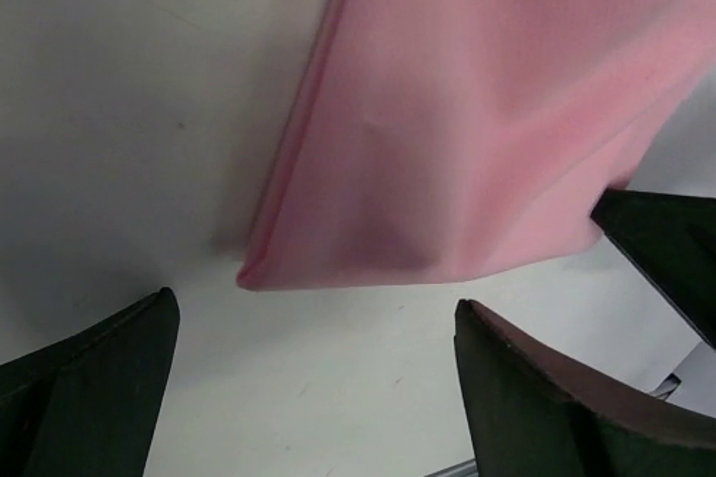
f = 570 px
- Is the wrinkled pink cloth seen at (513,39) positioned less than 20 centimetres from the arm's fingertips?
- Yes.
